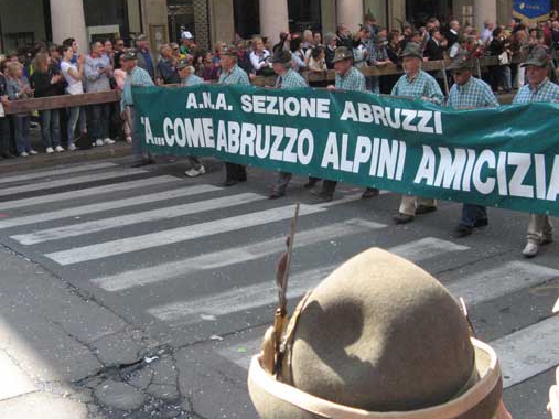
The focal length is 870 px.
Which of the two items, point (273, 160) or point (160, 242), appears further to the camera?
point (273, 160)

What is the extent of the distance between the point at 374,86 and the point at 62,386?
624 inches

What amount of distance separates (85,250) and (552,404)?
7.73 metres

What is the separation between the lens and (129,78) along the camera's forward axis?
15.1m

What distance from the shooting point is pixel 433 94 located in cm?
1038

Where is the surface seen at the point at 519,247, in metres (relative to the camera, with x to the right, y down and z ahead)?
(2.47, 0.39, 8.92)

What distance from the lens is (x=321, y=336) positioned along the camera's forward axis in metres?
1.60

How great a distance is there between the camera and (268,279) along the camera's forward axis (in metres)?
8.16

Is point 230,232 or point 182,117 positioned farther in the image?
point 182,117

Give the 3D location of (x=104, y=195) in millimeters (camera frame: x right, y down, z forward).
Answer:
(-2546, -200, 12591)

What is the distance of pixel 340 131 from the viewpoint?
11059 mm

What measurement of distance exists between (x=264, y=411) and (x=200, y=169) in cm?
1250

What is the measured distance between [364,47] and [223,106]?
9.22 meters

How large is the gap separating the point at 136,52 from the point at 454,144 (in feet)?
33.2

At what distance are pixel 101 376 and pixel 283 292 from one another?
4.62 meters

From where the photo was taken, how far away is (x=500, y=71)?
23.4m

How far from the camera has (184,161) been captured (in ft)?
50.8

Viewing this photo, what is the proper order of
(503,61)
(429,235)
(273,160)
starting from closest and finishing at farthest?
(429,235)
(273,160)
(503,61)

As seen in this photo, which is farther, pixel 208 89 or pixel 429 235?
pixel 208 89

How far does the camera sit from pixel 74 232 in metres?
10.3

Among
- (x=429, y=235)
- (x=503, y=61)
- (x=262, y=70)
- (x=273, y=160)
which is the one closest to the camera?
(x=429, y=235)

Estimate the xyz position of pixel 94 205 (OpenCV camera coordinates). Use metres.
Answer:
(-2.54, -0.05, 11.90)

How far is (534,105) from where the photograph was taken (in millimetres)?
8754
